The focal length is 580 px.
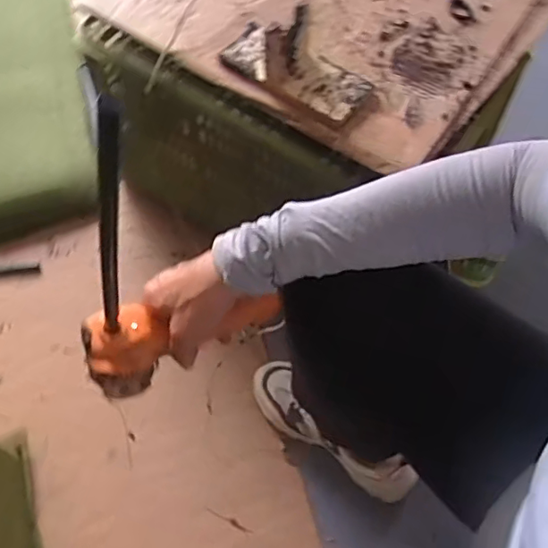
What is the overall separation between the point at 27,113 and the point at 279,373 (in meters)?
0.689

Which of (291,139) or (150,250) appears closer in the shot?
(291,139)

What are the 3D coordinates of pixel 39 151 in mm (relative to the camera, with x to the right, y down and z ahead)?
(-437, -229, 1052)

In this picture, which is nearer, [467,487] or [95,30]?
[467,487]

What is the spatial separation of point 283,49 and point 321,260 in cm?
37.3

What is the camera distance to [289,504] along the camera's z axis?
33.10 inches

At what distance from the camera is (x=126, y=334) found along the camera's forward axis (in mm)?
438

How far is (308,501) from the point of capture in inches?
33.25

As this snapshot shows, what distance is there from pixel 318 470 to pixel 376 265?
50.2 cm

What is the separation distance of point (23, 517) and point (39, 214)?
507 millimetres

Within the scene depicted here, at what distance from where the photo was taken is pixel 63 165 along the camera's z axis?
1048mm

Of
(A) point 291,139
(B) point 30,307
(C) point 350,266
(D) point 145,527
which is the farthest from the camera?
(B) point 30,307

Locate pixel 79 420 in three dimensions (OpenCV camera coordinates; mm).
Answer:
(-292, 217, 880)

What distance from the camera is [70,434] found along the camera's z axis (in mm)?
868

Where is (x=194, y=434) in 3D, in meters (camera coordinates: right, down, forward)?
(-0.118, 0.235, 0.877)

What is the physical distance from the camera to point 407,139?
2.293 feet

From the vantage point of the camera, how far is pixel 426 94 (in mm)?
734

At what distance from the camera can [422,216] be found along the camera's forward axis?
0.417 meters

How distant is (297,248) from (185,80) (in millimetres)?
443

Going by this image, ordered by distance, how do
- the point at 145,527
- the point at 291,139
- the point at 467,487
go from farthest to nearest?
the point at 145,527
the point at 291,139
the point at 467,487

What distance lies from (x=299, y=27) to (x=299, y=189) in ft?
0.691

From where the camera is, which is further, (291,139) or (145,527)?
(145,527)

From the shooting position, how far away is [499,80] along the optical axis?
29.76 inches
